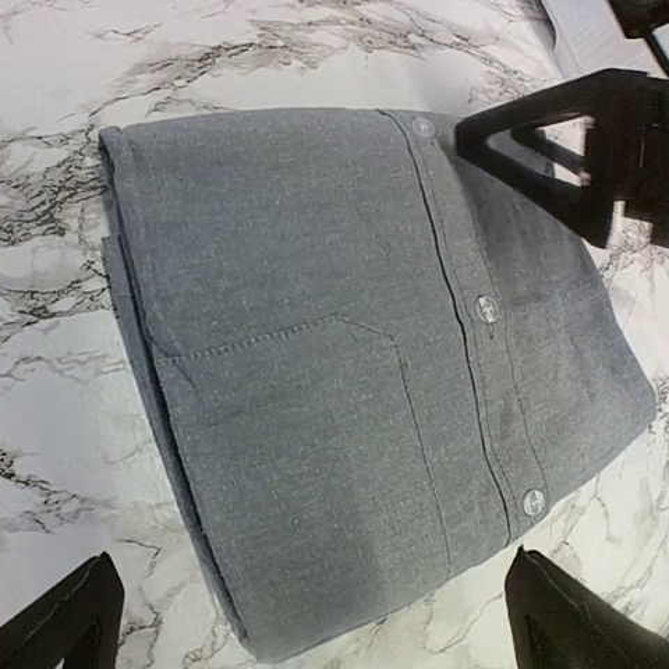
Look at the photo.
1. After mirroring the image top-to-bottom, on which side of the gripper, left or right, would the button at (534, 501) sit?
right
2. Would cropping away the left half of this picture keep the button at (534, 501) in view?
yes
